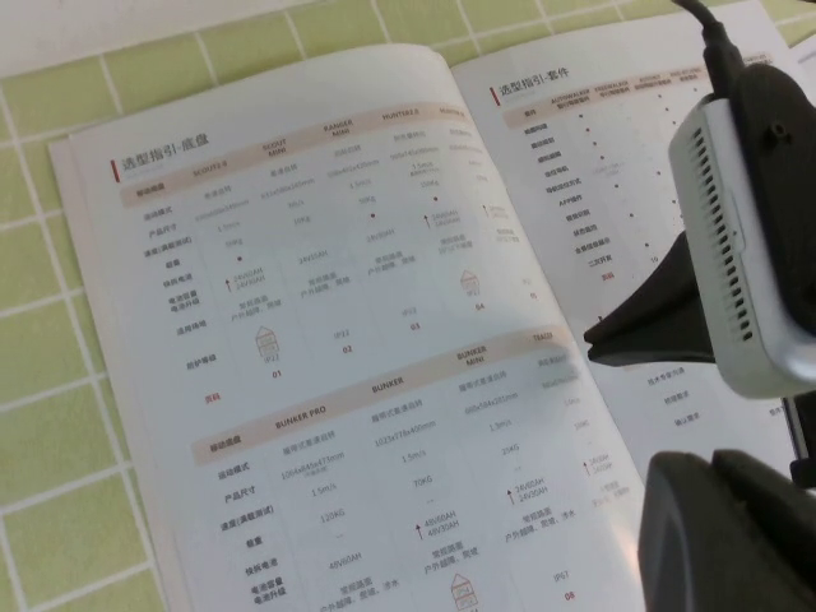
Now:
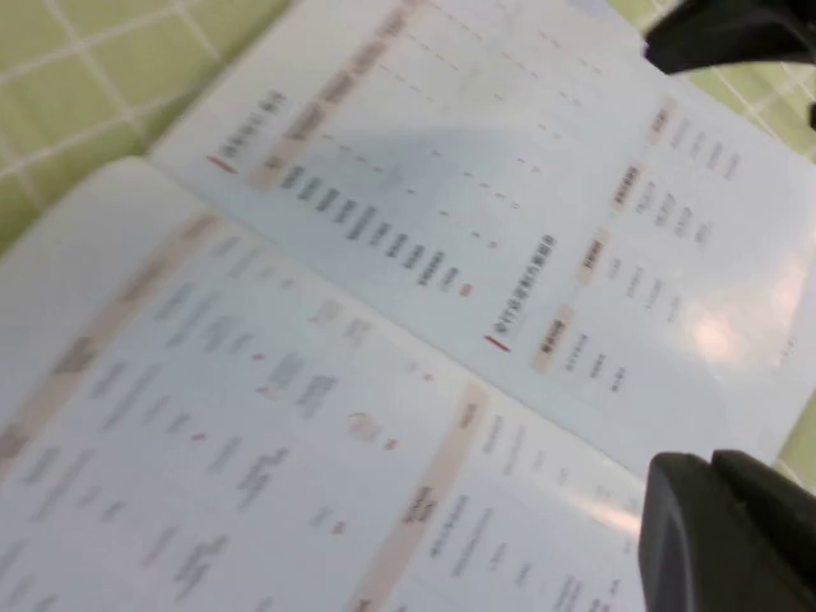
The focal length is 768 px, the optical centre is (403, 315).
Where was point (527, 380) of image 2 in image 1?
out of view
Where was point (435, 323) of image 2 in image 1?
hidden
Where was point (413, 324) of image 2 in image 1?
hidden
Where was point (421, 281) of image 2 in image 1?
hidden
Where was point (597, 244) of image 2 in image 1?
out of view
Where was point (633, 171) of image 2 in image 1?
out of view
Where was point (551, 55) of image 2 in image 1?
out of view
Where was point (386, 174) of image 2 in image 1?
hidden
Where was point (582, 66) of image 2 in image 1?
out of view
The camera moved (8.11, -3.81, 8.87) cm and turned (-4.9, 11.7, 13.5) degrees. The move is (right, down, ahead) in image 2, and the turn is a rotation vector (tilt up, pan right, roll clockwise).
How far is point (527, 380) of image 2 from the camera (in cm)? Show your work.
Same point in image 1: out of view, so can't triangulate
Depth ≈ 32.8 cm
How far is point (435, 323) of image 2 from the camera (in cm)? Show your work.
Same point in image 1: hidden, so can't triangulate
Depth ≈ 32.7 cm
